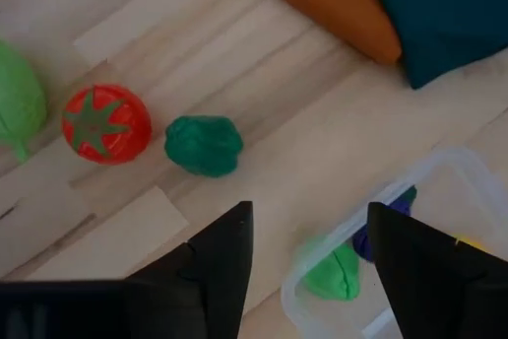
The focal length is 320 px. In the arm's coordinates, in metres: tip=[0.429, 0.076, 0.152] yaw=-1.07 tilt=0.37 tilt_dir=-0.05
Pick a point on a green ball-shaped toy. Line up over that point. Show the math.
Green ball-shaped toy: pixel (205, 142)
Spot straight below the gripper: (257, 180)
Offset right in the image ≈ -0.040 m
Offset up in the image ≈ 0.030 m
Image right, in the arm's axes = (cos(yaw), sin(yaw)) = (cos(-1.07), sin(-1.07)) = (0.480, -0.877)
Image up, in the arm's axes = (-sin(yaw), cos(yaw)) = (0.877, 0.480)
Move = offset right × image right + offset up × image up = -0.040 × (0.480, -0.877) + 0.030 × (0.877, 0.480) = (0.007, 0.049) m
Goal = tip + move = (0.429, 0.076) + (0.007, 0.049) = (0.436, 0.125) m
Distance to move = √(0.007² + 0.049²) = 0.049 m
Lined up before moving (within 0.02 m)? 0.049 ≥ 0.02, so no
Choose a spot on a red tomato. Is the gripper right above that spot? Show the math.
Red tomato: pixel (106, 122)
Spot straight below the gripper: (257, 180)
Offset right in the image ≈ -0.101 m
Offset up in the image ≈ 0.043 m
Image right, in the arm's axes = (cos(yaw), sin(yaw)) = (cos(-1.07), sin(-1.07)) = (0.480, -0.877)
Image up, in the arm's axes = (-sin(yaw), cos(yaw)) = (0.877, 0.480)
Move = offset right × image right + offset up × image up = -0.101 × (0.480, -0.877) + 0.043 × (0.877, 0.480) = (-0.011, 0.109) m
Goal = tip + move = (0.429, 0.076) + (-0.011, 0.109) = (0.418, 0.185) m
Distance to move = √((-0.011)² + 0.109²) = 0.110 m
Lined up (within 0.02 m)? 0.110 ≥ 0.02, so no
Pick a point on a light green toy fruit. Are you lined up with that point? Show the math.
Light green toy fruit: pixel (6, 102)
Spot straight below the gripper: (257, 180)
Offset right in the image ≈ -0.160 m
Offset up in the image ≈ 0.054 m
Image right, in the arm's axes = (cos(yaw), sin(yaw)) = (cos(-1.07), sin(-1.07)) = (0.480, -0.877)
Image up, in the arm's axes = (-sin(yaw), cos(yaw)) = (0.877, 0.480)
Move = offset right × image right + offset up × image up = -0.160 × (0.480, -0.877) + 0.054 × (0.877, 0.480) = (-0.029, 0.166) m
Goal = tip + move = (0.429, 0.076) + (-0.029, 0.166) = (0.400, 0.242) m
Distance to move = √((-0.029)² + 0.166²) = 0.169 m
Lined up (within 0.02 m)? 0.169 ≥ 0.02, so no
